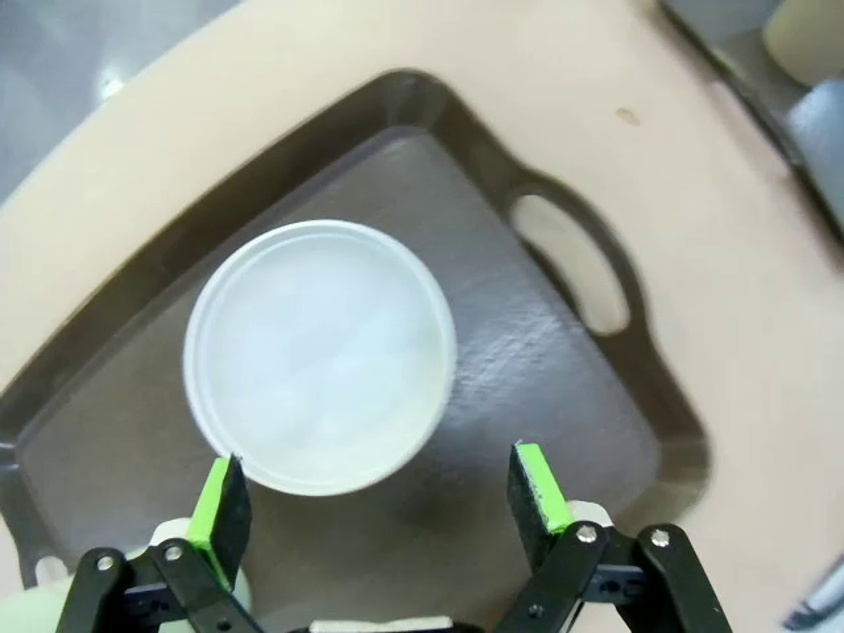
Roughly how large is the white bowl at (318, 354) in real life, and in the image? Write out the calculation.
Actual size ≈ 11.5 cm
Edge pixels: (275, 490), (363, 226)
Size in pixels = sqrt((363 - 275)^2 + (490 - 226)^2) = 278 px
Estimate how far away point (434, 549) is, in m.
0.230
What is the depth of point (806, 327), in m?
0.237
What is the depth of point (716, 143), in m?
0.253
